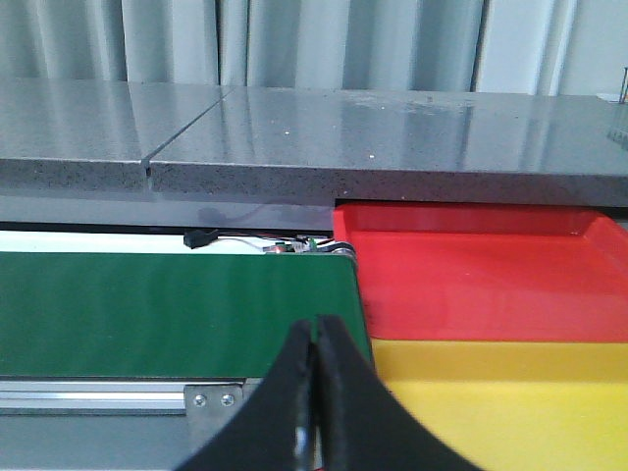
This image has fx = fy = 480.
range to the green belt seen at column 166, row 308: 337 mm
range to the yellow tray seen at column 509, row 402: 356 mm
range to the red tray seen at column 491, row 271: 525 mm
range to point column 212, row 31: 1102 mm
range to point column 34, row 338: 306 mm
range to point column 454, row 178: 561 mm
